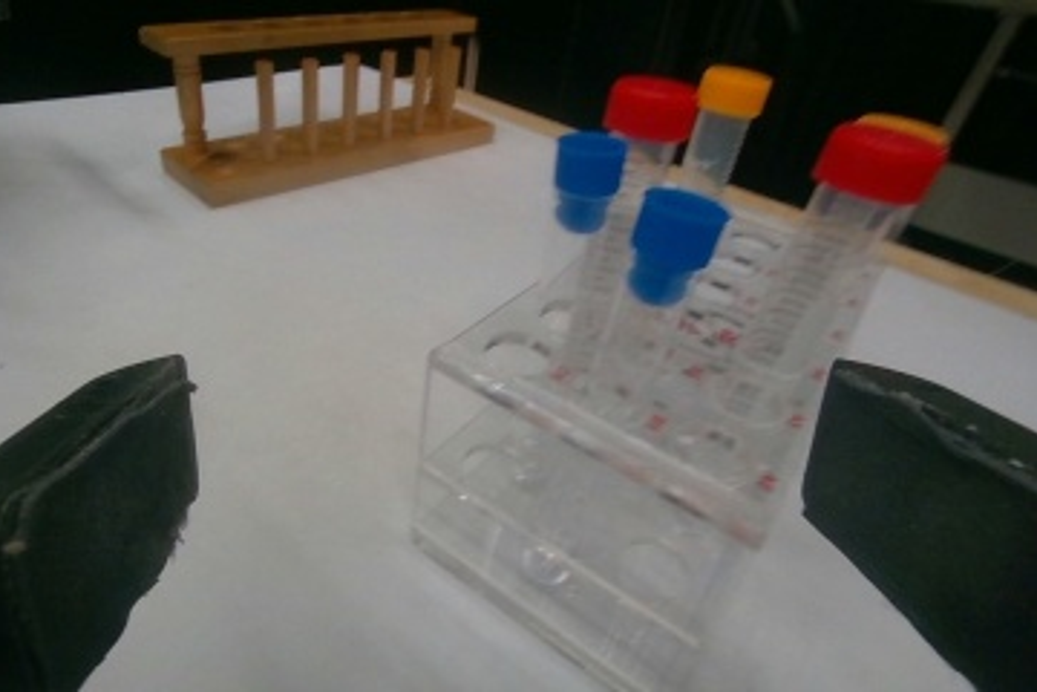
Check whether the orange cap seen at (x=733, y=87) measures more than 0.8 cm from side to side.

yes

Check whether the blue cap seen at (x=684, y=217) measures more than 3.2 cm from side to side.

no

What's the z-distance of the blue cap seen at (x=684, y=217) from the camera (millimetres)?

Estimated at 112 mm.

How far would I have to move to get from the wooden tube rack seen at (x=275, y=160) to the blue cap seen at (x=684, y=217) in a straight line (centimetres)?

Somewhere around 32.5 cm.

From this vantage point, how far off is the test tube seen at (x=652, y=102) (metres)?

Roughly 0.146 m.

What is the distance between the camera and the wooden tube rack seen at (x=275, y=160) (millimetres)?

It's 389 mm away.

